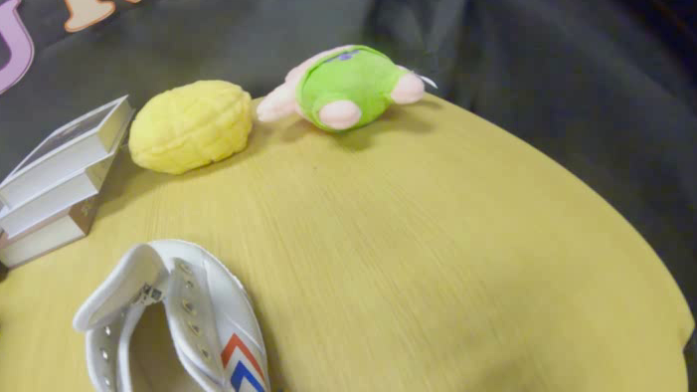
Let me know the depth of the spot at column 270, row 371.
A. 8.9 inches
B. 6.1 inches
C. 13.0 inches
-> B. 6.1 inches
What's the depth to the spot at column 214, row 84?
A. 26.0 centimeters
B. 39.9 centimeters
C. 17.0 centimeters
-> B. 39.9 centimeters
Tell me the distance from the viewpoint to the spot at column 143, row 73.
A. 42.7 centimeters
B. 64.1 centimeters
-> B. 64.1 centimeters
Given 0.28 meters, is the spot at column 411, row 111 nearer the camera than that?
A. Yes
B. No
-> B. No
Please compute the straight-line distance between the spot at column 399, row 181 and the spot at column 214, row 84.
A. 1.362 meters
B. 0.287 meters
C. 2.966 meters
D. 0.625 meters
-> B. 0.287 meters
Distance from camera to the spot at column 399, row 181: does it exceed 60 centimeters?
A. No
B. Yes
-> A. No
